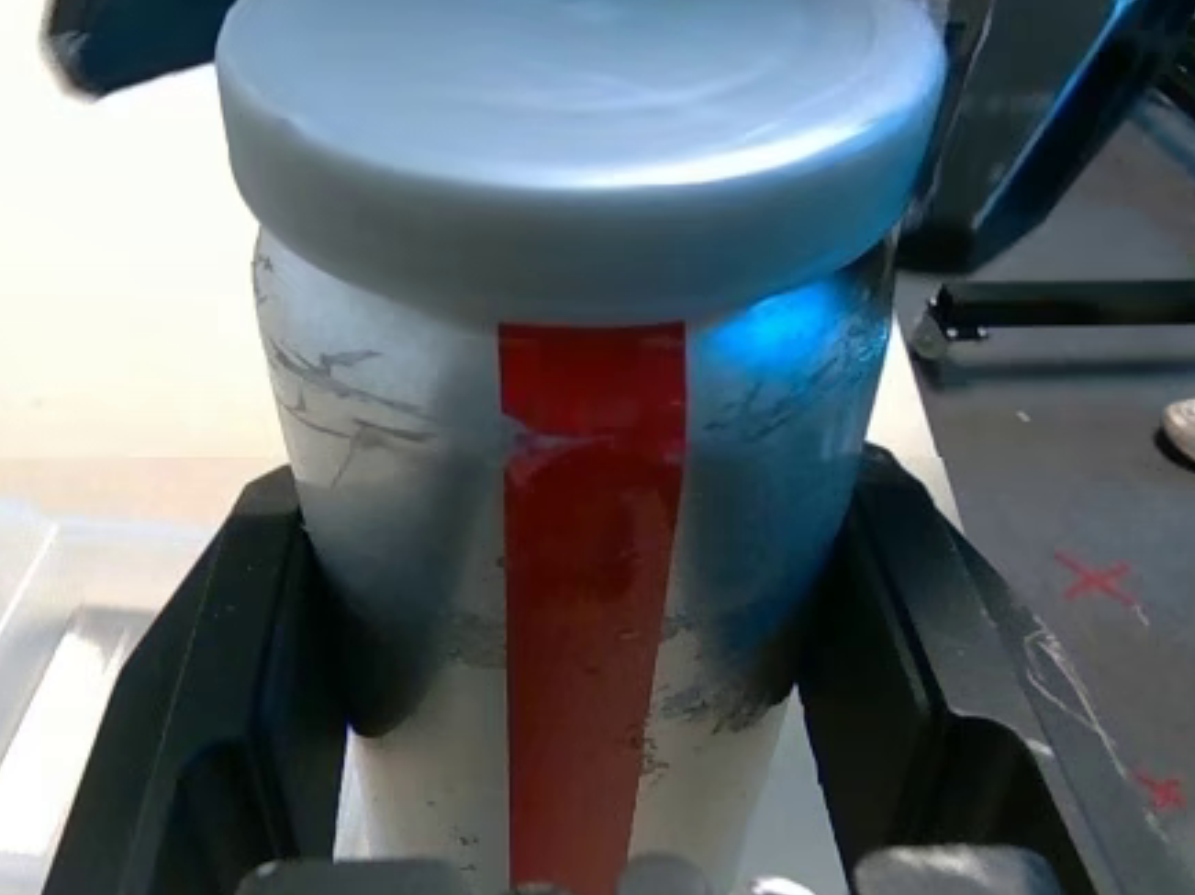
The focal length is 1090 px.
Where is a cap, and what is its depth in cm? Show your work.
Pixel: (565, 111)
Edges: (224, 111), (932, 111)
Span in pixels = 932 - 224 = 708 px
Physical span ~ 4.7 cm
Distance from the camera = focal length * physical span / span in pixels = 1090 * 4.7 / 708 = 7.2 cm
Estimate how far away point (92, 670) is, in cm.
27.8
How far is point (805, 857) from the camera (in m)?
0.245
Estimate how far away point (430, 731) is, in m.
0.102
